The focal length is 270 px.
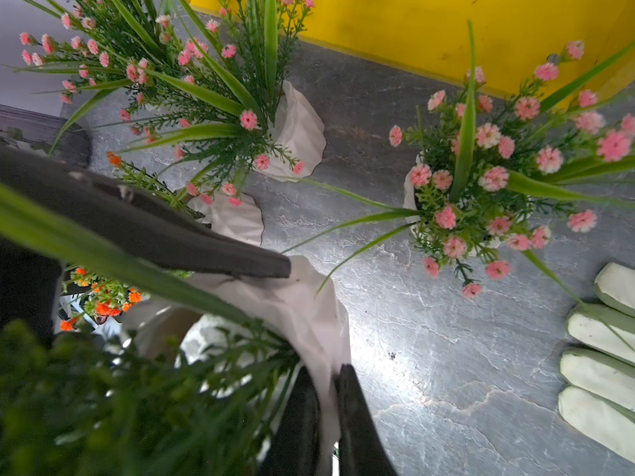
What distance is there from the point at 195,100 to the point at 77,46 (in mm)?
111

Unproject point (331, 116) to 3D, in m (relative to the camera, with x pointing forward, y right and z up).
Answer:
(0.312, 0.017, 0.135)

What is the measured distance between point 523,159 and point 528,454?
0.852ft

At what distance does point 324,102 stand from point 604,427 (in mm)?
384

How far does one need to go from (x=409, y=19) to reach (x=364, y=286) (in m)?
0.268

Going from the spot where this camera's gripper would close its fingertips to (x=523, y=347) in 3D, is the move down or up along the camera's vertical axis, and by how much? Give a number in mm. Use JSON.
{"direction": "down", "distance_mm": 45}

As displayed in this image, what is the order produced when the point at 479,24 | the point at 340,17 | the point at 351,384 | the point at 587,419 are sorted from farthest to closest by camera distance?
the point at 340,17
the point at 479,24
the point at 587,419
the point at 351,384

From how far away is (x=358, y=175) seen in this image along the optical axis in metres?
0.299

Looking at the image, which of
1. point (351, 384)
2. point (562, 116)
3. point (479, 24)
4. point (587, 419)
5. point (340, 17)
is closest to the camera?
point (351, 384)

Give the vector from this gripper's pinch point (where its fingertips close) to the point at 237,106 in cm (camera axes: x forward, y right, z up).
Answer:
(11.3, -6.5, 14.5)

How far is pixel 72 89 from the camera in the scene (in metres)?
0.246

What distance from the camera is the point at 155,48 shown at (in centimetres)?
24.6

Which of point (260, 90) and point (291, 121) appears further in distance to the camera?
point (291, 121)

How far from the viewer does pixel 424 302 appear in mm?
273

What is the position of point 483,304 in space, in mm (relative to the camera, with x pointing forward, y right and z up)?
(255, 159, -60)

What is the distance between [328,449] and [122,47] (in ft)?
1.067

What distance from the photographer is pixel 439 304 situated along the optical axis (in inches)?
10.56

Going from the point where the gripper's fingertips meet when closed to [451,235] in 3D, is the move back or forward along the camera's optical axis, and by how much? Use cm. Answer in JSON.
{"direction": "forward", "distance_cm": 3.9}

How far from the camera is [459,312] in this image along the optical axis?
0.262 meters

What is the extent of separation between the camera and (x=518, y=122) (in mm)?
128

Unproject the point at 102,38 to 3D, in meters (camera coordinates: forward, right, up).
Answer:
(0.238, -0.193, 0.167)

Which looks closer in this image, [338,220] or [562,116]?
[562,116]

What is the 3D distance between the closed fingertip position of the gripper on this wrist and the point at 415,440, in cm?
24.9

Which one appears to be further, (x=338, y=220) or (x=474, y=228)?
(x=338, y=220)

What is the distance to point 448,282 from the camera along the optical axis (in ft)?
0.871

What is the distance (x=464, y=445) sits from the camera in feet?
0.849

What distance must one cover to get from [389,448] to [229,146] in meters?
0.317
